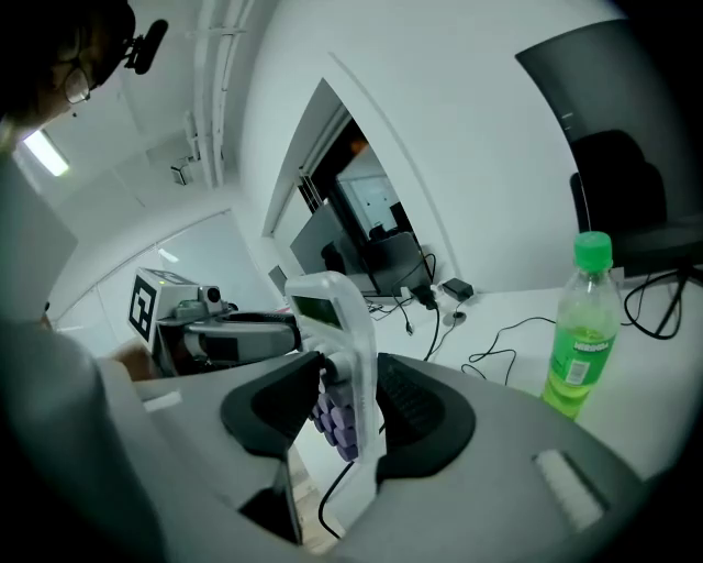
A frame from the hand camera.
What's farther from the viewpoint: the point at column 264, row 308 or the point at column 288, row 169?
the point at column 264, row 308
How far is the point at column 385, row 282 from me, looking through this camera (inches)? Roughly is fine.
about 27 in
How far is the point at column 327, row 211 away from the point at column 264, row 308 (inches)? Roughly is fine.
about 85 in
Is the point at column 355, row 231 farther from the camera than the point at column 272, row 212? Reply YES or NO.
NO
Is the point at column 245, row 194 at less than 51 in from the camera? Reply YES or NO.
NO
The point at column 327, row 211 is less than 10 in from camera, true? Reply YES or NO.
NO
